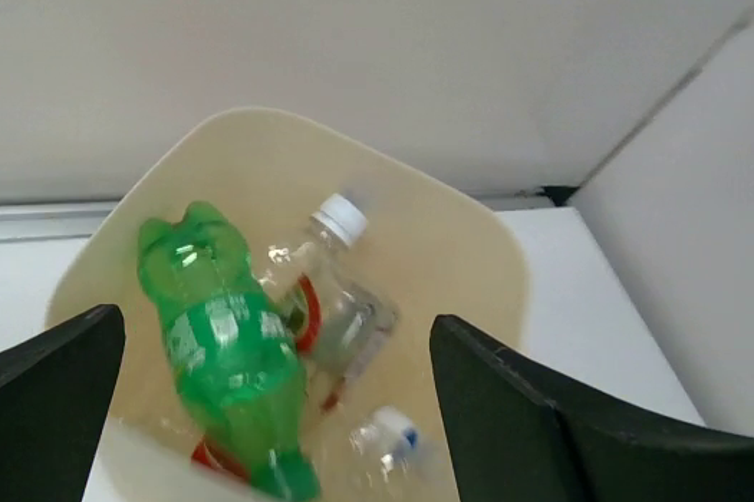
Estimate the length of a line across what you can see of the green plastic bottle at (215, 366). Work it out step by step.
True span ≈ 5.8 cm
Edge pixels: (175, 384), (288, 334)
Span in pixels = √((288 − 175)² + (384 − 334)²) = 124 px
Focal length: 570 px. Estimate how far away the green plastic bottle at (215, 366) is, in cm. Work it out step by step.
Depth = focal length × true span ÷ span in pixels = 570 × 5.8 ÷ 124 = 26.7 cm
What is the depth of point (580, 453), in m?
0.071
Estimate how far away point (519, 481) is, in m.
0.091
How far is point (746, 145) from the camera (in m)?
0.571
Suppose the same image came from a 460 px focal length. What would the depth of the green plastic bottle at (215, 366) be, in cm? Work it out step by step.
Depth = focal length × true span ÷ span in pixels = 460 × 5.8 ÷ 124 = 21.5 cm
